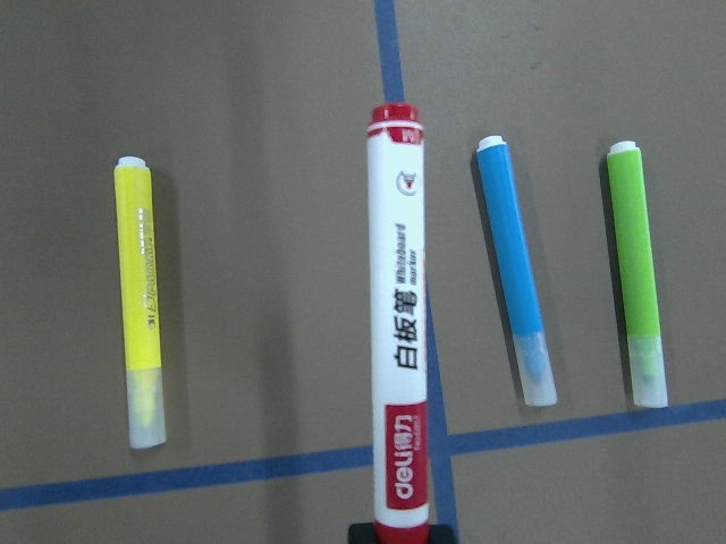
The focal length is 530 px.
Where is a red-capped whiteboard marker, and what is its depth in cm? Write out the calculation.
Pixel: (396, 340)
Opposite edges: (371, 323), (426, 322)
Apparent span = sqrt((426 - 371)^2 + (323 - 322)^2) = 55 px
Actual span: about 1.4 cm
Depth = focal length * actual span / apparent span = 530 * 1.4 / 55 = 13.5 cm
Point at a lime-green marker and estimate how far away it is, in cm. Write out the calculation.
Pixel: (634, 273)
Opposite edges: (621, 141), (651, 407)
Apparent span = sqrt((651 - 621)^2 + (407 - 141)^2) = 268 px
Actual span: about 13.4 cm
Depth = focal length * actual span / apparent span = 530 * 13.4 / 268 = 26.5 cm
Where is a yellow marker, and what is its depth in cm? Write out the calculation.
Pixel: (141, 295)
Opposite edges: (131, 156), (148, 448)
Apparent span = sqrt((148 - 131)^2 + (448 - 156)^2) = 292 px
Actual span: about 13.6 cm
Depth = focal length * actual span / apparent span = 530 * 13.6 / 292 = 24.7 cm
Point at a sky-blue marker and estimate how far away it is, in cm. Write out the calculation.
Pixel: (512, 273)
Opposite edges: (488, 136), (541, 405)
Apparent span = sqrt((541 - 488)^2 + (405 - 136)^2) = 274 px
Actual span: about 13.5 cm
Depth = focal length * actual span / apparent span = 530 * 13.5 / 274 = 26.1 cm
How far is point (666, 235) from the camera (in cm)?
27.5
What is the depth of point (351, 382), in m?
0.26
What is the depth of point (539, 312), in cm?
25.7
